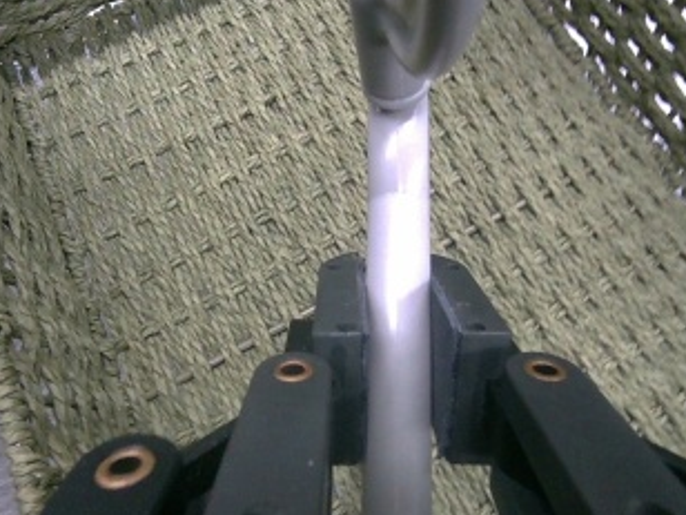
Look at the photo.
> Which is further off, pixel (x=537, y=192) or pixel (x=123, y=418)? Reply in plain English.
Of the two, pixel (x=537, y=192) and pixel (x=123, y=418), the farther is pixel (x=537, y=192).
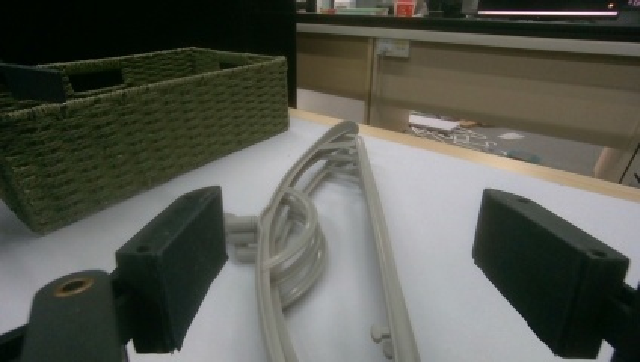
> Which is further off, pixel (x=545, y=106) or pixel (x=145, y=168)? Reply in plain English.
Of the two, pixel (x=545, y=106) and pixel (x=145, y=168), the farther is pixel (x=545, y=106).
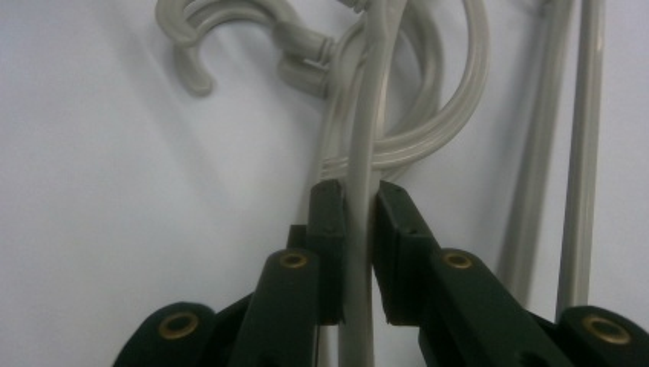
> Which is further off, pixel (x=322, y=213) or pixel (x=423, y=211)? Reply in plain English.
Of the two, pixel (x=322, y=213) and pixel (x=423, y=211), the farther is pixel (x=423, y=211).
